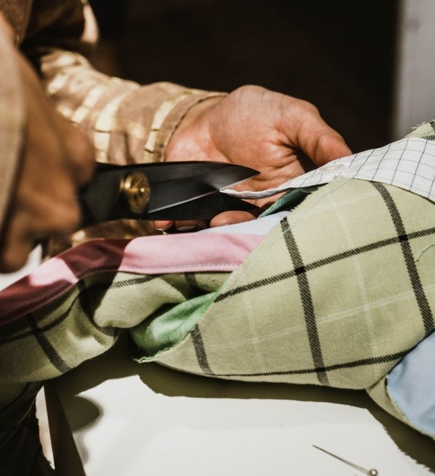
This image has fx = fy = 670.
Any idea how wide the brass pivot screw is (metres)? Tell me briefly. 0.018m or so.
Judging from the image, how far is the scissors at (161, 191) from the brass pivot screw at (135, 191) (metres)? Tell me briefly. Approximately 0.024m.
how far away is the scissors from the camera in this shot
(Unit: metres) Answer in a sentence. I'd estimate 0.429m.
